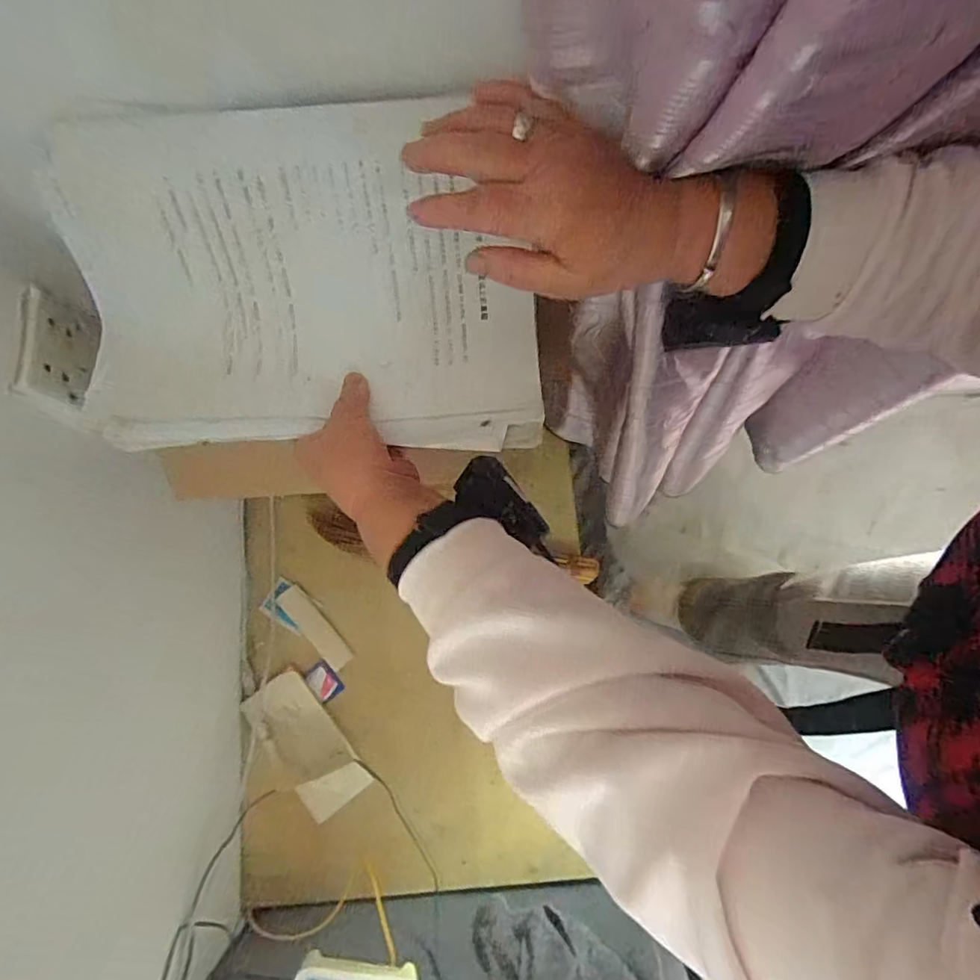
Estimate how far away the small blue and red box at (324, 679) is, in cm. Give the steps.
Edges: (312, 667), (336, 697)
True span ≈ 4.6 cm
Span in the image = sqrt((336 - 312)^2 + (697 - 667)^2) = 38 px
Focal length ≈ 550 px
Depth = focal length * true span / span in the image = 550 * 4.6 / 38 = 66.6 cm
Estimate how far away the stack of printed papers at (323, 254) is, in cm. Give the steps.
Edges: (90, 293), (531, 296)
True span ≈ 28.7 cm
Span in the image = sqrt((531 - 90)^2 + (296 - 293)^2) = 441 px
Depth = focal length * true span / span in the image = 550 * 28.7 / 441 = 35.8 cm
